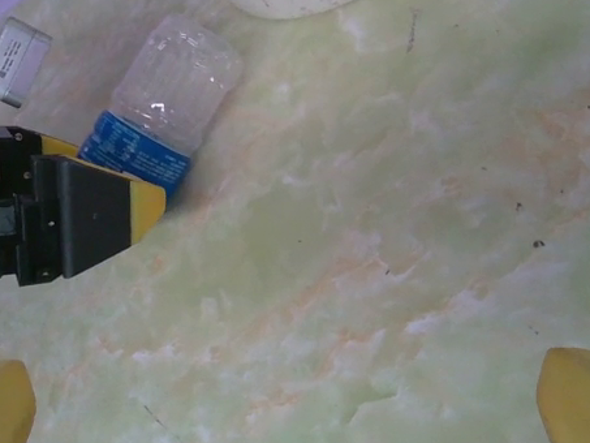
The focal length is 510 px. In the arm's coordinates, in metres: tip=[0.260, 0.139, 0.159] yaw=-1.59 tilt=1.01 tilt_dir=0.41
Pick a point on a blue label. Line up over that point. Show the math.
Blue label: pixel (143, 151)
Spot straight below the gripper: (489, 399)
Gap right in the picture ~ -0.162 m
Gap up in the picture ~ 0.145 m
Picture right, in the arm's axes = (cos(yaw), sin(yaw)) = (cos(-1.59), sin(-1.59)) = (-0.019, -1.000)
Picture up, in the arm's axes = (-sin(yaw), cos(yaw)) = (1.000, -0.019)
Move = gap right * picture right + gap up * picture up = -0.162 * (-0.019, -1.000) + 0.145 * (1.000, -0.019) = (0.148, 0.159) m
Goal = tip + move = (0.260, 0.139) + (0.148, 0.159) = (0.408, 0.298) m
Length of the move = sqrt(0.148**2 + 0.159**2) = 0.217 m
Lined up before the move (within 0.02 m)? 0.217 >= 0.02, so no
